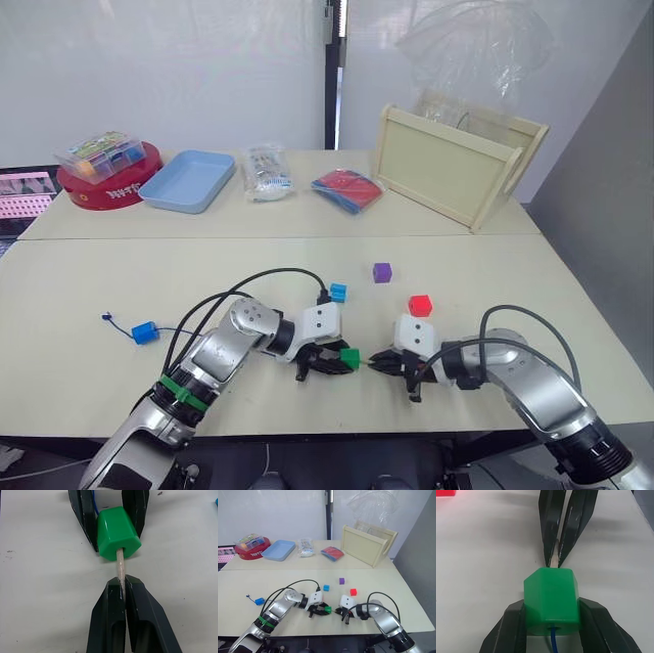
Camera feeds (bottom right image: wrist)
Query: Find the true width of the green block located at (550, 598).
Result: Roughly 2.7 cm.
